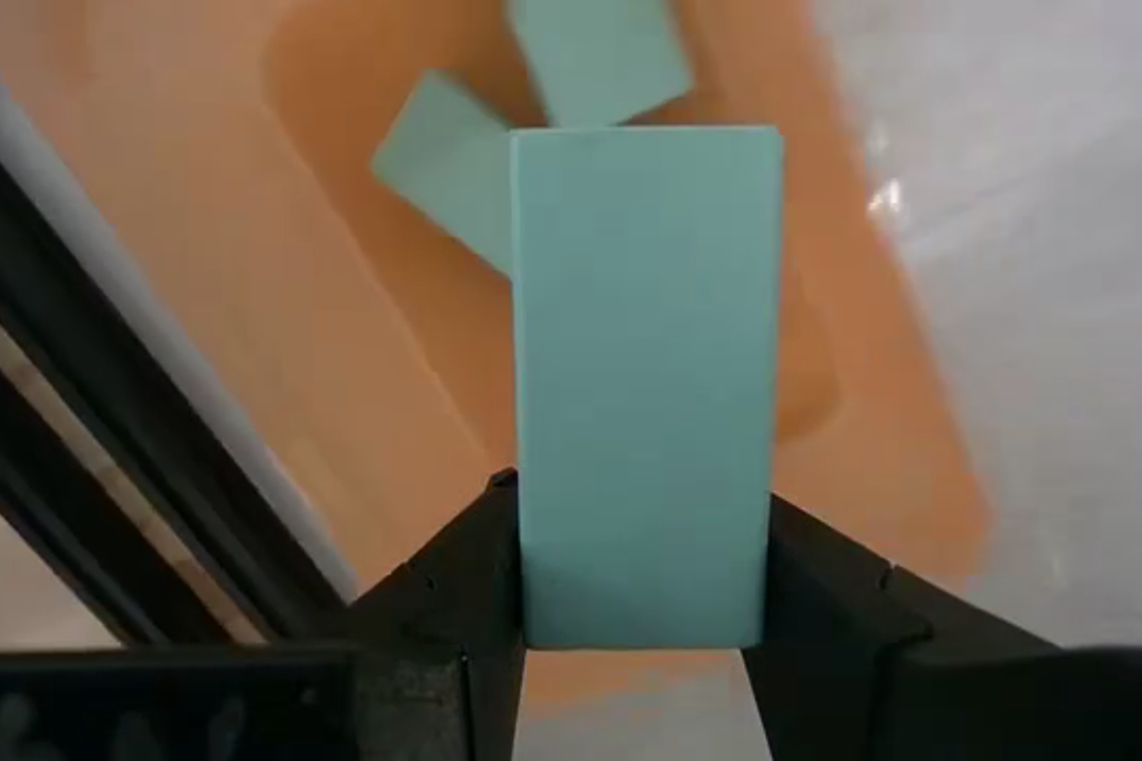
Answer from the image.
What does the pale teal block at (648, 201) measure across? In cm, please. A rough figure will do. 3 cm
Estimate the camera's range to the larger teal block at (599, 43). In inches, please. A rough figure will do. 6 in
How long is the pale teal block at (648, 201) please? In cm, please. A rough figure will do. 6 cm
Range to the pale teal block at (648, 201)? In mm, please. 71 mm
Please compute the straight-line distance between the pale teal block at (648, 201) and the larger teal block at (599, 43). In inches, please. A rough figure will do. 4 in
